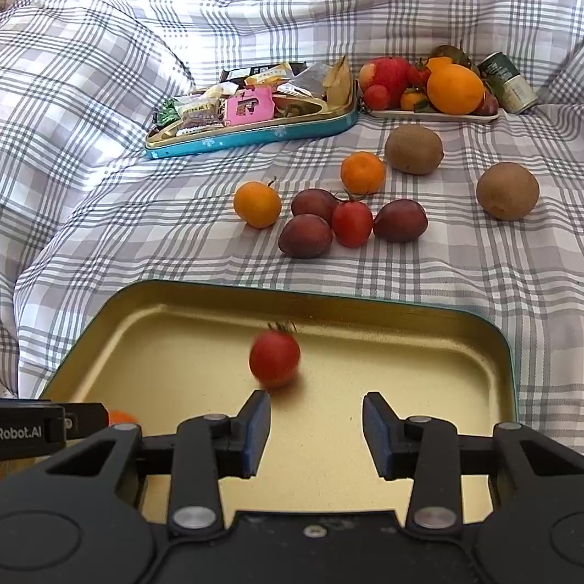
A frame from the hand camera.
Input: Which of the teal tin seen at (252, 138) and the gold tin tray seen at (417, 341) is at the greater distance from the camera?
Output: the teal tin
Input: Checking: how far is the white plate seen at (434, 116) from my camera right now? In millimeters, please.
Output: approximately 476 mm
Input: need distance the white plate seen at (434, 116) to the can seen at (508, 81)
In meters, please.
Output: approximately 0.151 m
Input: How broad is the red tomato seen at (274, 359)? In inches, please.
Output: approximately 1.4 in
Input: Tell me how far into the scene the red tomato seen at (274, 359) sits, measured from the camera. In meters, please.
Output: approximately 0.258 m
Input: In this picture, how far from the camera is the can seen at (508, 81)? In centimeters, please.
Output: approximately 48.9 cm
